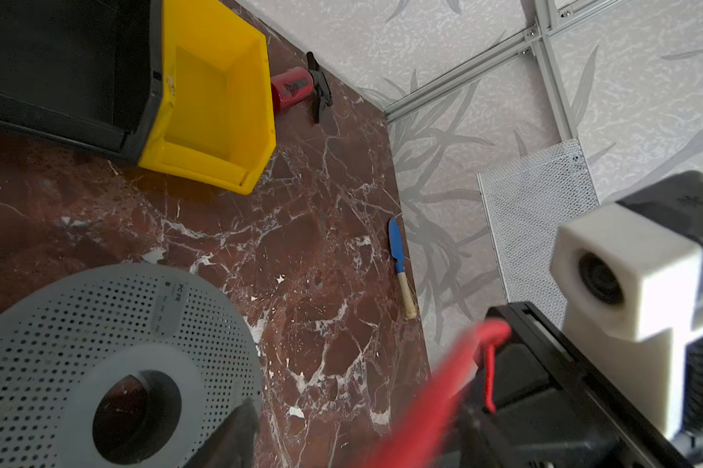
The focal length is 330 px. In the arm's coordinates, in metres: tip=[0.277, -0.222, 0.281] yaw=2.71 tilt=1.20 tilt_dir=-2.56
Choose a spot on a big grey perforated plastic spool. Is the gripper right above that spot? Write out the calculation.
Big grey perforated plastic spool: at (2, 464)
Spot straight below the gripper: (88, 417)
Offset right in the image ≈ -0.032 m
Offset up in the image ≈ -0.019 m
Image right, in the arm's axes = (cos(yaw), sin(yaw)) = (cos(2.71), sin(2.71)) = (-0.908, 0.418)
Image up, in the arm's axes = (-sin(yaw), cos(yaw)) = (-0.418, -0.908)
Move = offset right * image right + offset up * image up = -0.032 * (-0.908, 0.418) + (-0.019) * (-0.418, -0.908) = (0.037, 0.004) m
Target = tip + move = (0.277, -0.222) + (0.037, 0.004) = (0.314, -0.218) m
Length of the move = sqrt(0.037^2 + 0.004^2) = 0.037 m
Lined up (within 0.02 m)? 0.037 >= 0.02, so no
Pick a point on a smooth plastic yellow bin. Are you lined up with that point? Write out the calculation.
Smooth plastic yellow bin: at (211, 137)
Spot straight below the gripper: (88, 417)
Offset right in the image ≈ 0.061 m
Offset up in the image ≈ 0.284 m
Image right, in the arm's axes = (cos(yaw), sin(yaw)) = (cos(2.71), sin(2.71)) = (-0.908, 0.418)
Image up, in the arm's axes = (-sin(yaw), cos(yaw)) = (-0.418, -0.908)
Move = offset right * image right + offset up * image up = 0.061 * (-0.908, 0.418) + 0.284 * (-0.418, -0.908) = (-0.174, -0.232) m
Target = tip + move = (0.277, -0.222) + (-0.174, -0.232) = (0.103, -0.454) m
Length of the move = sqrt((-0.174)^2 + (-0.232)^2) = 0.290 m
Lined up (within 0.02 m)? 0.290 >= 0.02, so no
